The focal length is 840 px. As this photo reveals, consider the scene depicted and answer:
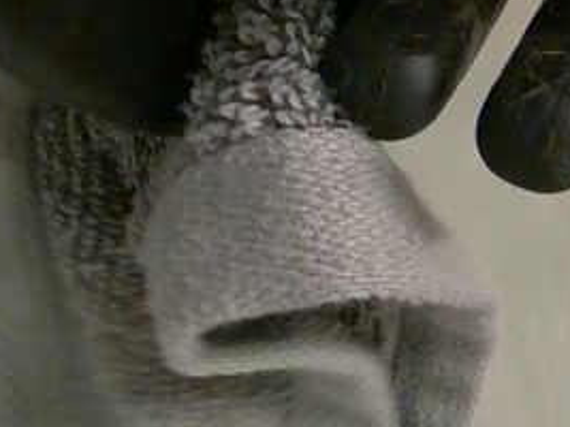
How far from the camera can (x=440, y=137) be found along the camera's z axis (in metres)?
0.558

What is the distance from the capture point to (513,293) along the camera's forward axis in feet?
1.796

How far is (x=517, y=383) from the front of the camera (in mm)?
548

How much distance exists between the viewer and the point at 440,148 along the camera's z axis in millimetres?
559

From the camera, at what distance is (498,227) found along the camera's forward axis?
21.64 inches
